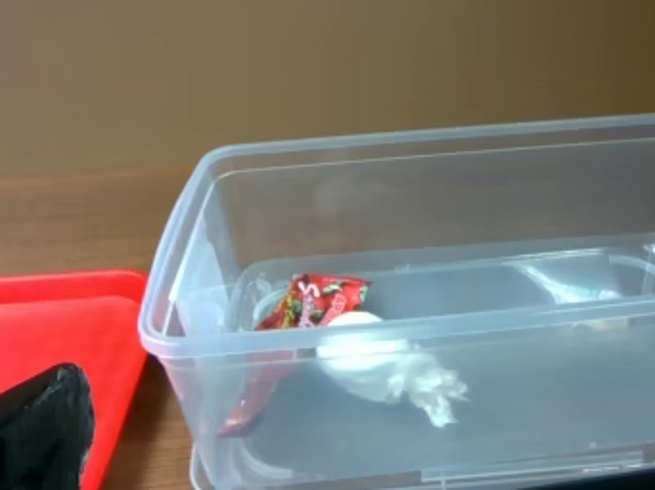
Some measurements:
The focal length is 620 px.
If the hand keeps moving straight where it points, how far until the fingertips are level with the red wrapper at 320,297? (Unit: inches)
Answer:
around 9.7 in
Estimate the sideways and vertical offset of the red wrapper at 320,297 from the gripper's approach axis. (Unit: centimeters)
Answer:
4.4 cm left, 16.3 cm down
